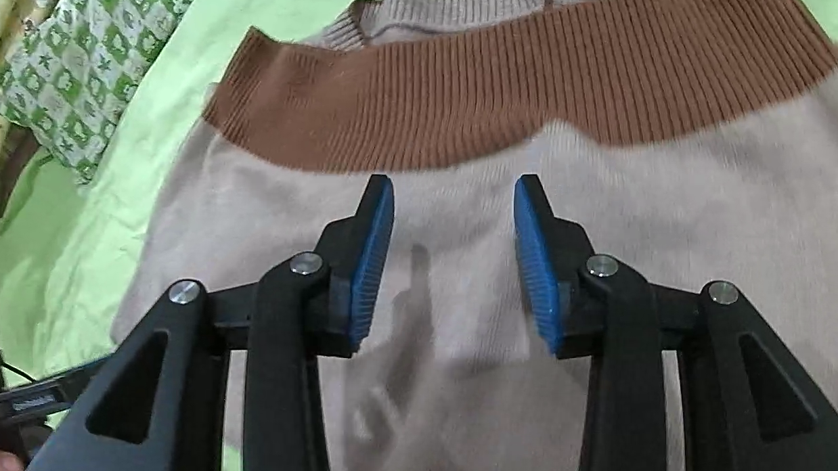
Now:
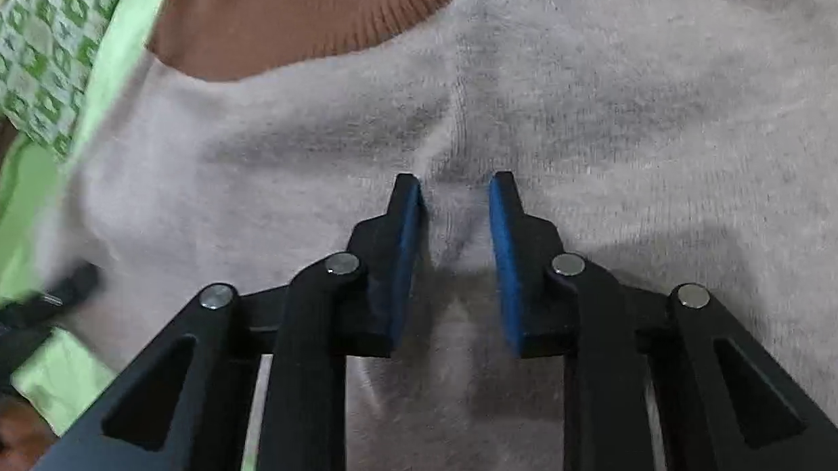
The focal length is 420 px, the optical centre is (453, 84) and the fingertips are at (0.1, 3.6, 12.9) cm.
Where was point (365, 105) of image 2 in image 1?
[434, 218]
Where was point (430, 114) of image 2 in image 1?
[486, 229]
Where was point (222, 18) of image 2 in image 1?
[288, 109]
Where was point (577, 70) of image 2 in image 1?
[605, 203]
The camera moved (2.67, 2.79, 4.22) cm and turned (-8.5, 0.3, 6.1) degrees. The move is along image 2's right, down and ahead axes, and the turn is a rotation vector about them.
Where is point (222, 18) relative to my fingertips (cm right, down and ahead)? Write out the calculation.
Match in image 1: (288, 109)
Lens distortion: too large to triangulate
Estimated depth ≈ 19.4 cm
Right of the camera ≈ -12.1 cm
Down from the camera ≈ -3.4 cm
From the fingertips = (right, down, depth) - fingertips = (-12.1, -3.4, 19.4) - (0.1, 3.6, 12.9) = (-12.2, -7.0, 6.5) cm
Between the fingers? no
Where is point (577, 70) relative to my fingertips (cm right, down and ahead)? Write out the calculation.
Match in image 1: (605, 203)
Lens distortion: too large to triangulate
Estimated depth ≈ 11.3 cm
Right of the camera = (x - centre x) · depth / focal length = (577 - 453) · 11.3 / 420 = 3.3 cm
Down from the camera = (y - centre y) · depth / focal length = (70 - 84) · 11.3 / 420 = -0.4 cm
From the fingertips = (right, down, depth) - fingertips = (3.3, -0.4, 11.3) - (0.1, 3.6, 12.9) = (3.2, -4.0, -1.6) cm
Between the fingers? no
